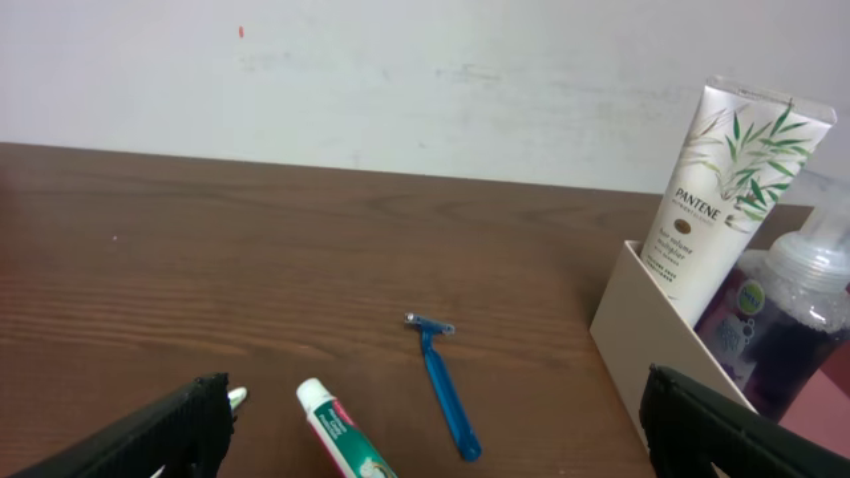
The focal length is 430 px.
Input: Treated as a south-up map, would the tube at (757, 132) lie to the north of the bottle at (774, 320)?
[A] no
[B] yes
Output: A
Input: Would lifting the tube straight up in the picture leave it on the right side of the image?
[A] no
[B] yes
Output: B
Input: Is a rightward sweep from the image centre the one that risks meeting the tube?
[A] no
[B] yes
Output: B
